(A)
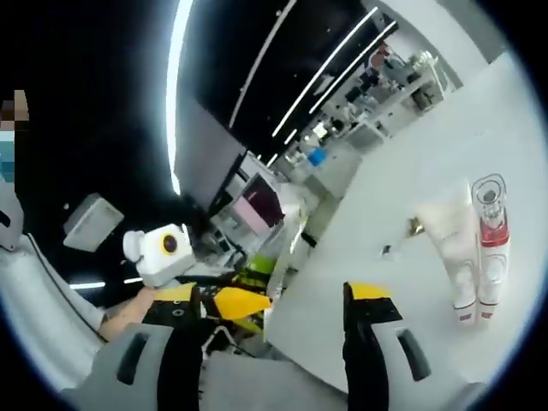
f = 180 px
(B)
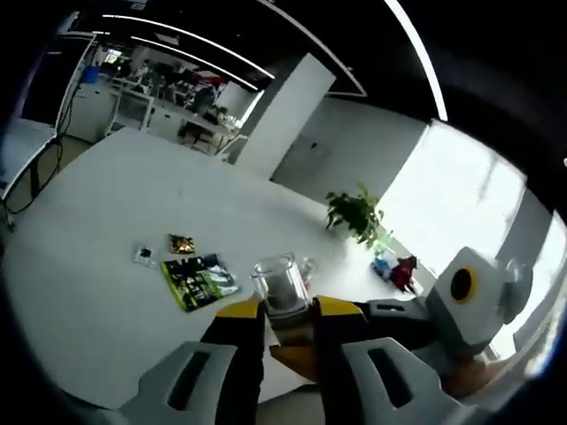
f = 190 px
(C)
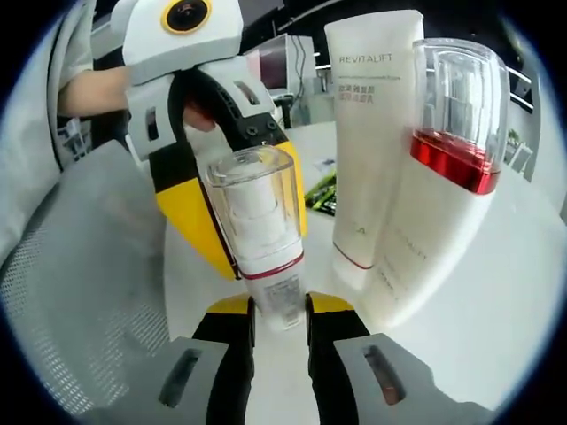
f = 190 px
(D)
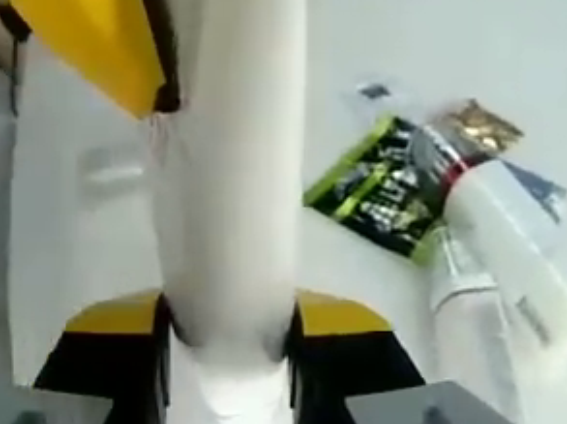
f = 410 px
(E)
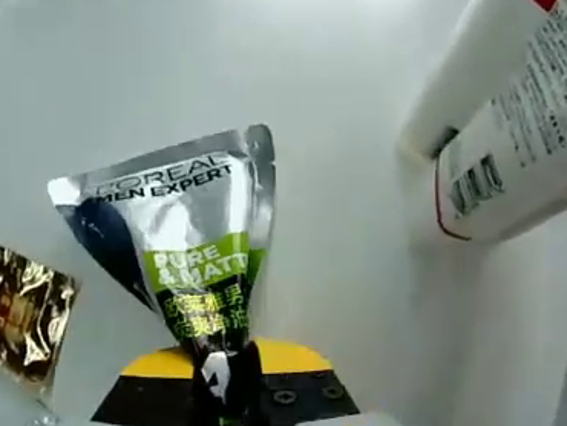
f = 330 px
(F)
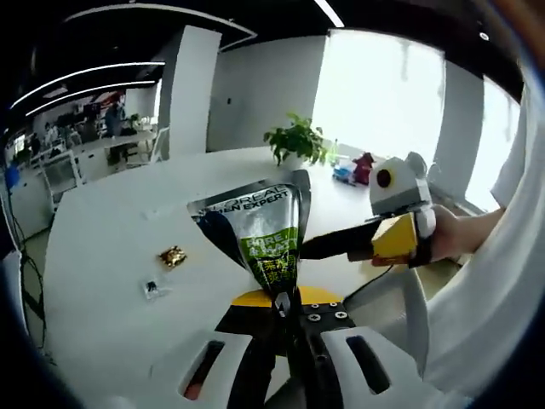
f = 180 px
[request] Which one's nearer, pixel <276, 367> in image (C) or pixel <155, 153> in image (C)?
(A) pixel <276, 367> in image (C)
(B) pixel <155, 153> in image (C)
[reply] B
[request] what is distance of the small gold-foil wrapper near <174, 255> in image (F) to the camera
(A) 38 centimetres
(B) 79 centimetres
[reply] A
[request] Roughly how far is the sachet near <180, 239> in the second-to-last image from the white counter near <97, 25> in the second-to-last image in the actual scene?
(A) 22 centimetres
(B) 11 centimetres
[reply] A
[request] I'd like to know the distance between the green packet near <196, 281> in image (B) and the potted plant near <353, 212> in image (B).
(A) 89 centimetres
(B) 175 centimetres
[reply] A
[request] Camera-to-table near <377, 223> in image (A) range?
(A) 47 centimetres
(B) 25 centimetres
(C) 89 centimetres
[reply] A
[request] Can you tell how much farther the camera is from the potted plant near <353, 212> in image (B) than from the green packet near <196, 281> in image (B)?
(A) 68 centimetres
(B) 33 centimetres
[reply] A
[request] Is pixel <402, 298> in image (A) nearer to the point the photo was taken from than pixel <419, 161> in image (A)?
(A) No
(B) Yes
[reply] B
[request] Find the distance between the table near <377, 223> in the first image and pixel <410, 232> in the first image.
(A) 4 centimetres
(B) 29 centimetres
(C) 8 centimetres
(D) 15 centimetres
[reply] D
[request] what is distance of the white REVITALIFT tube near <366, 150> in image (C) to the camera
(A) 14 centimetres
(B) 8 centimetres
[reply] B
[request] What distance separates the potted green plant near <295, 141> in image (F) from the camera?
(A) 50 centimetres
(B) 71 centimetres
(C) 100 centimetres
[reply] C
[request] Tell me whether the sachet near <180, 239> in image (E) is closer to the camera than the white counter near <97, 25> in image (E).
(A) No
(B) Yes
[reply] B
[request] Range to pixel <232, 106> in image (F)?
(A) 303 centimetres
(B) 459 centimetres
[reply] A
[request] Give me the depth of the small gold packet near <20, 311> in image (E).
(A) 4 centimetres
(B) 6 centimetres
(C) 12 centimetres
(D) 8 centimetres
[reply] C
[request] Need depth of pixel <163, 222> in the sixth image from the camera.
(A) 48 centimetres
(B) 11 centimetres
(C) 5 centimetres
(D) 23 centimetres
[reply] A
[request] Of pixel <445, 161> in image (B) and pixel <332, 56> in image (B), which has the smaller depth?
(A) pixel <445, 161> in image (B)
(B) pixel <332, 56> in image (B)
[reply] A
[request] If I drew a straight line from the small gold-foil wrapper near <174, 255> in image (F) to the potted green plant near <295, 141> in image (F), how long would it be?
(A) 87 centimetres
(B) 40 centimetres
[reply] A
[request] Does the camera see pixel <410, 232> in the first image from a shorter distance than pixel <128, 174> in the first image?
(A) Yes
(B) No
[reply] A
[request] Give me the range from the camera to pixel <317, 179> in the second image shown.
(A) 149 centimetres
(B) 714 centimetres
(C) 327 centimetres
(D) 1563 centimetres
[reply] C
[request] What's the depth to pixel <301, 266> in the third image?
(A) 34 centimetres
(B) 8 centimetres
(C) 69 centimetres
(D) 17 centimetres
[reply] B
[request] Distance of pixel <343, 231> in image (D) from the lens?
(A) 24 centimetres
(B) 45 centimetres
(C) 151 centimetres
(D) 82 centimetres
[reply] A
